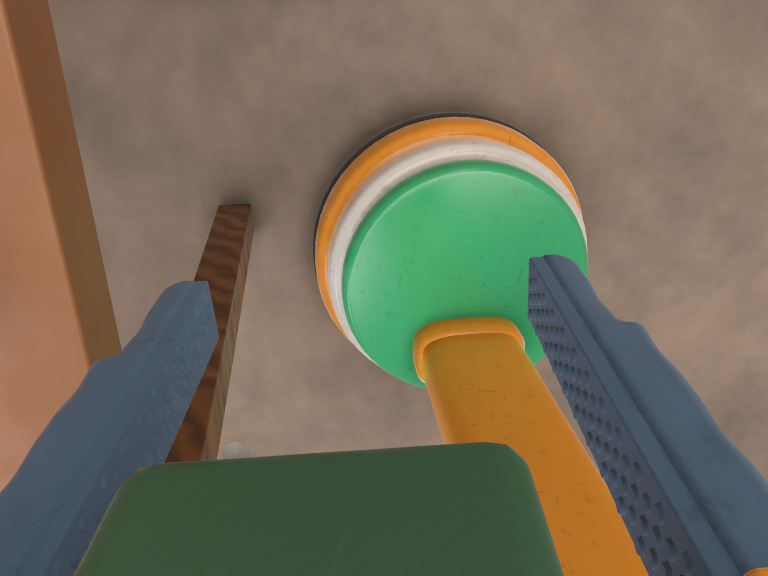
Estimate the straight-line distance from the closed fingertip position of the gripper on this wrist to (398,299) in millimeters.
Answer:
739

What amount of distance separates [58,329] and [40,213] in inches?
1.76

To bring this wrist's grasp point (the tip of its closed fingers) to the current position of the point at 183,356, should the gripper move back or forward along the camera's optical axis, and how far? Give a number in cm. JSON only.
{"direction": "back", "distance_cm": 2.6}

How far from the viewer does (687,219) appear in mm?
1134

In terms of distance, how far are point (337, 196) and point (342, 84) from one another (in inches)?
6.81

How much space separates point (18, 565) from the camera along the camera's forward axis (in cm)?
8.4

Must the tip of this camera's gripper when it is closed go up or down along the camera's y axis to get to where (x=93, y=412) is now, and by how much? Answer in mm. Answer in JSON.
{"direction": "down", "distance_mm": 19}

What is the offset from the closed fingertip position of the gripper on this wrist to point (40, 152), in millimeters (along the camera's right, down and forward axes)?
(-109, -47, 45)

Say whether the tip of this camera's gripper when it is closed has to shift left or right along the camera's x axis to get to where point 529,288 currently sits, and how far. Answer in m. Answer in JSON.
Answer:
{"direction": "right", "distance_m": 0.040}

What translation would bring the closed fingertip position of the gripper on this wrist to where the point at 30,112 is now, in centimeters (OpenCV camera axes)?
(-10.9, -5.8, 4.0)

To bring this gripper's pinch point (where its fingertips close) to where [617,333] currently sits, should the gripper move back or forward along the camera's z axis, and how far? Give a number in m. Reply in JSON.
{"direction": "back", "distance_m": 0.044}

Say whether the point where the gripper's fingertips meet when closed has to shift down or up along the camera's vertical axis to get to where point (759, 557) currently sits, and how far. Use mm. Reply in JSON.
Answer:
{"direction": "down", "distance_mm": 29}

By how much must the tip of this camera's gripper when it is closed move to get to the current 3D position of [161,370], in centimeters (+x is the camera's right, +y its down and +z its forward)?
(-4.0, 1.4, -4.0)

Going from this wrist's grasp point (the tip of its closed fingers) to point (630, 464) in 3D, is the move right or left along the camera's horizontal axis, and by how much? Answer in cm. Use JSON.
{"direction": "right", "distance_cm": 4.1}

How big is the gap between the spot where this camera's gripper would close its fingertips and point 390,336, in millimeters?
765

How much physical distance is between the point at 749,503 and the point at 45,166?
218 millimetres

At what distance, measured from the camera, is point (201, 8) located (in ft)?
2.958

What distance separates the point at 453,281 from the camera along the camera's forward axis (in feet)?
2.970

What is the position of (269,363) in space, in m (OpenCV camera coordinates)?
(-0.202, 0.133, 1.157)

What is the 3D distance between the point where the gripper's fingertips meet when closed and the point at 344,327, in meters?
0.800
